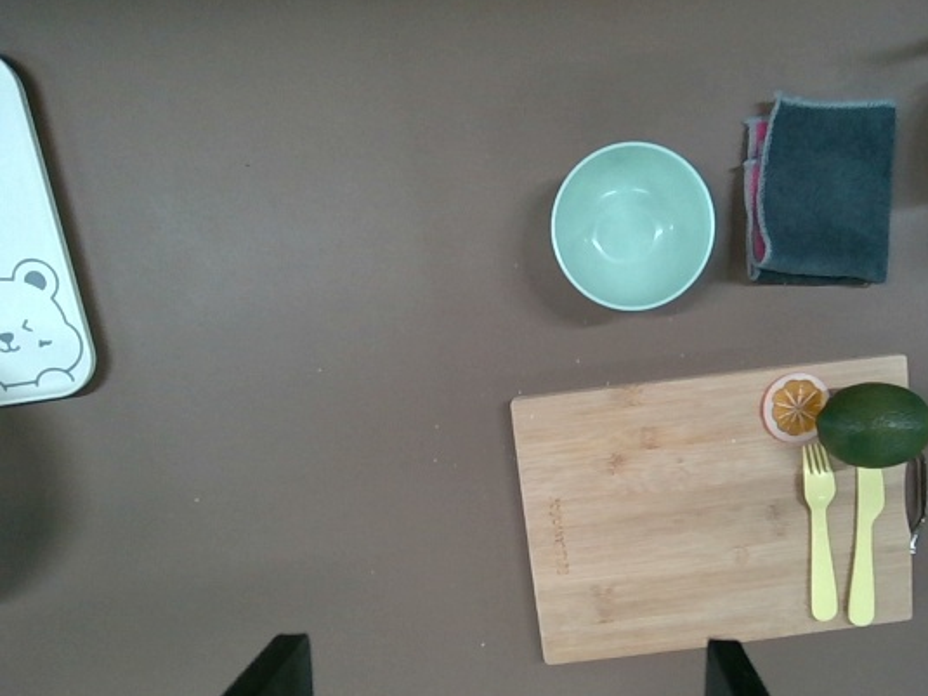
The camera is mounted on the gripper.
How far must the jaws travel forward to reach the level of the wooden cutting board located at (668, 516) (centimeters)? 39.7 cm
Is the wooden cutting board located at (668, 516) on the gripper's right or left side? right
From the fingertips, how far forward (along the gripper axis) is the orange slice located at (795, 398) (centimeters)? 38.7 cm
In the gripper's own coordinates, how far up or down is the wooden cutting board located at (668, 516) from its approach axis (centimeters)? down: 7.6 cm
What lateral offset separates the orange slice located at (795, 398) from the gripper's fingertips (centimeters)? right: 20.7 cm
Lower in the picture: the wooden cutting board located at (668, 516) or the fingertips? the fingertips
